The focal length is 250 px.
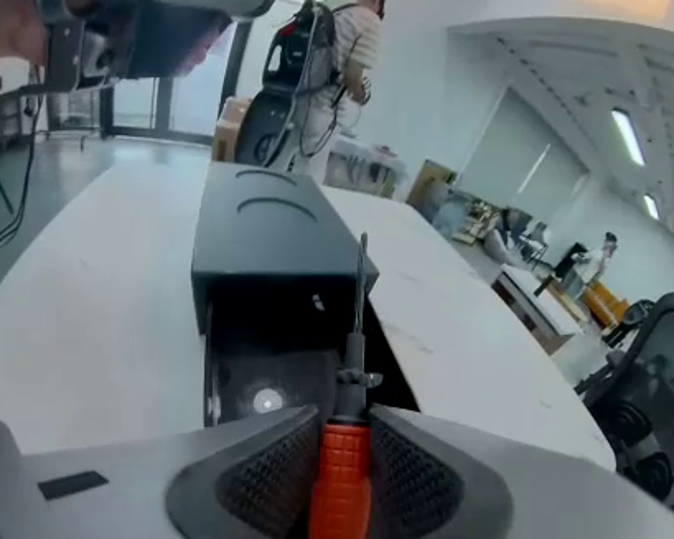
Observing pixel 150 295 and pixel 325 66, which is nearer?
pixel 150 295

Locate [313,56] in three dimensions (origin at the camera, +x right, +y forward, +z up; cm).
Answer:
(-10.1, 83.9, 86.8)

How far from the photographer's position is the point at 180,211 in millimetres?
316

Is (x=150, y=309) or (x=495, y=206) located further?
(x=495, y=206)

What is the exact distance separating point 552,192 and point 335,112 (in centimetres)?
518.2

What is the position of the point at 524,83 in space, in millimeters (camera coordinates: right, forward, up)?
(2556, 2449, 2618)

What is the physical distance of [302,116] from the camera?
1019mm

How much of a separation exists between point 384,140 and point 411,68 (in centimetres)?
92.1

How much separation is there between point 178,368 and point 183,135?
10.534ft

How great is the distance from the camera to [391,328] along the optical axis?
27.1 centimetres

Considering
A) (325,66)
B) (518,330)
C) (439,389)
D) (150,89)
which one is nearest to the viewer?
(439,389)

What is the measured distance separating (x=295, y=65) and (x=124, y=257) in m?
1.110

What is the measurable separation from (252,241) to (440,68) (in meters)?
3.446

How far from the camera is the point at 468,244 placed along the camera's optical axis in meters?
4.246

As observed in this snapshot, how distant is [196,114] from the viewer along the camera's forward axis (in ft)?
7.659

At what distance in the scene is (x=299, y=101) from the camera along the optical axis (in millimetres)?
963

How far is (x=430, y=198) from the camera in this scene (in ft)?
11.254

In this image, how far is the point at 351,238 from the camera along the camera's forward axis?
0.254 m

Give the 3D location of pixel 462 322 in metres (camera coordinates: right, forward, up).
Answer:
(0.176, 0.320, -0.074)

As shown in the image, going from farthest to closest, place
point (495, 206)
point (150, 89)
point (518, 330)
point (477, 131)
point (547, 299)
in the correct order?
point (495, 206), point (477, 131), point (150, 89), point (547, 299), point (518, 330)

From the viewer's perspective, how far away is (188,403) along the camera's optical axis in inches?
5.73

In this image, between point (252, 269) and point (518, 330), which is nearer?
point (252, 269)

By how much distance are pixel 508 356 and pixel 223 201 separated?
1.338 feet
